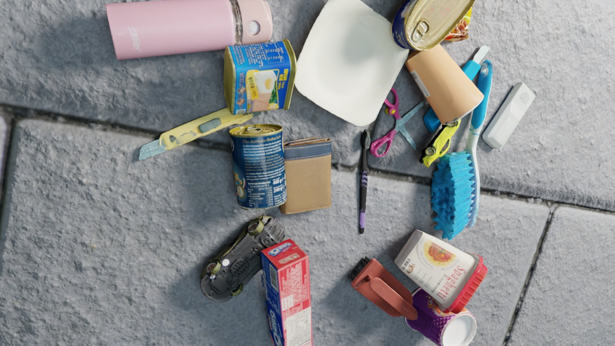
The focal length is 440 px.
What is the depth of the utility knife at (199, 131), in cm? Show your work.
Opposite edges: (138, 157), (259, 112)
Real size across the view ≈ 18.4 cm
Apparent size = √((259 − 138)² + (157 − 112)²) = 129 px
Depth = focal length × real size / apparent size = 440 × 18.4 / 129 = 62.8 cm
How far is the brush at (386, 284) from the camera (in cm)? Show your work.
Opposite edges: (356, 264), (416, 319)
Real size across the view ≈ 14.7 cm
Apparent size = √((416 − 356)² + (319 − 264)²) = 81 px
Depth = focal length × real size / apparent size = 440 × 14.7 / 81 = 79.9 cm
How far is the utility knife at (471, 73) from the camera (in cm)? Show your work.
Opposite edges: (486, 46), (426, 128)
Real size across the view ≈ 17.7 cm
Apparent size = √((486 − 426)² + (128 − 46)²) = 102 px
Depth = focal length × real size / apparent size = 440 × 17.7 / 102 = 76.4 cm
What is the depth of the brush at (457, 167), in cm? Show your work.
Opposite edges: (486, 60), (468, 227)
Real size across the view ≈ 30.3 cm
Apparent size = √((486 − 468)² + (227 − 60)²) = 168 px
Depth = focal length × real size / apparent size = 440 × 30.3 / 168 = 79.4 cm
